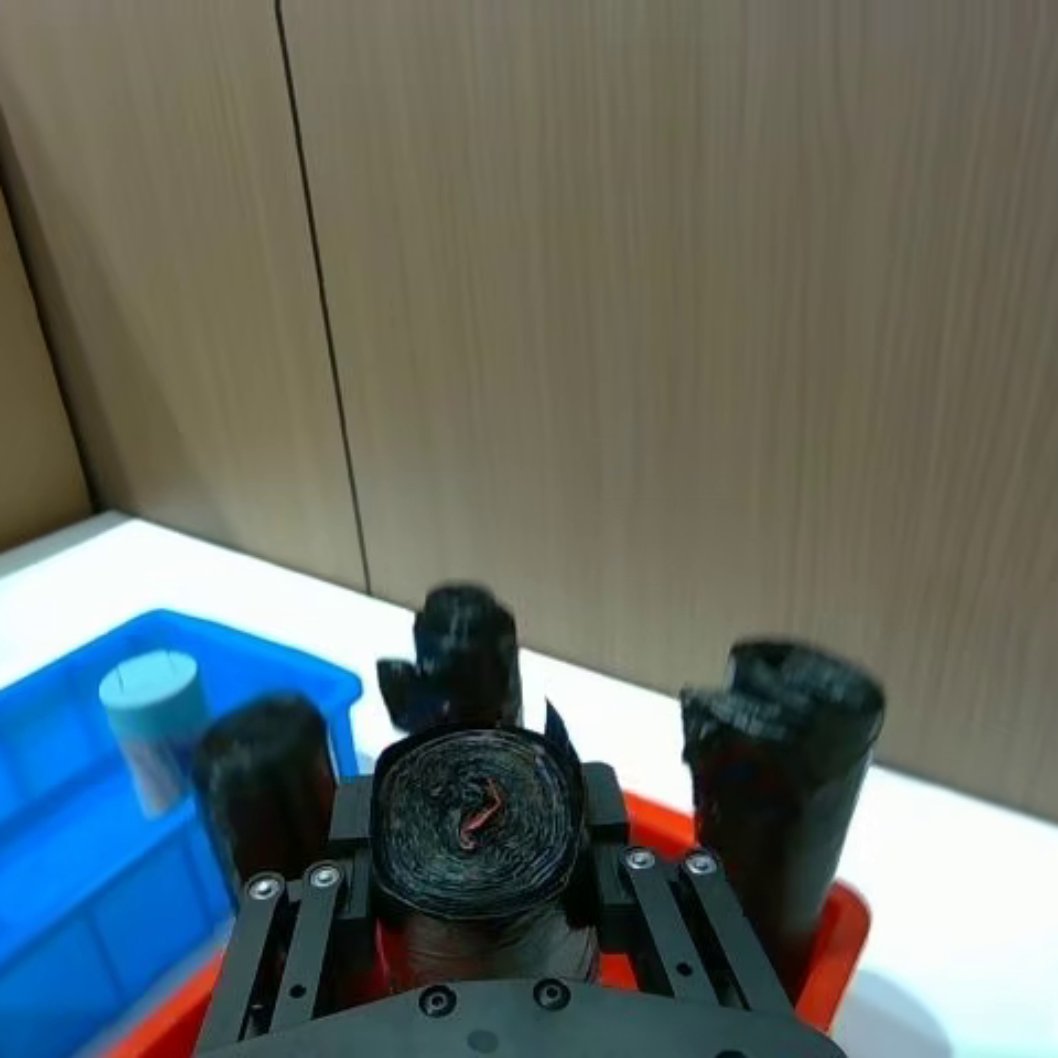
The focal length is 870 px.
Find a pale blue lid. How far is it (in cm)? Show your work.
Pixel: (155, 699)
Edges: (104, 709), (201, 686)
Apparent span = √((201 - 104)² + (709 - 686)²) = 100 px
Actual span ≈ 4.7 cm
Depth = focal length · actual span / apparent span = 870 · 4.7 / 100 = 40.9 cm
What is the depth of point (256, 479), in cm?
73.5
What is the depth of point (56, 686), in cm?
49.2
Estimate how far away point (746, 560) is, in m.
0.466
